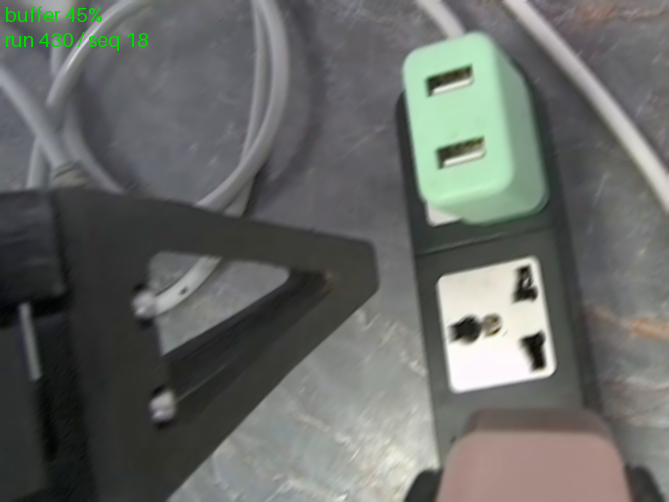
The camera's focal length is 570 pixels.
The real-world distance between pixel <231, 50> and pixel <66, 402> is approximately 7.1in.
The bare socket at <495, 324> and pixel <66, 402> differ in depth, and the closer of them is pixel <66, 402>.
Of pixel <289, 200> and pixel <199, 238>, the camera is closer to pixel <199, 238>.
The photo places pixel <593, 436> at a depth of 3.3in.
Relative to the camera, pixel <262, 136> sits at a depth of 9.8in.
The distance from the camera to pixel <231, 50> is 11.0in.
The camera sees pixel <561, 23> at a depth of 7.9in.
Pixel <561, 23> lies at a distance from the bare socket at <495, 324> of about 4.4in.
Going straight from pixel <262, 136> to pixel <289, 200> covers 1.1in.
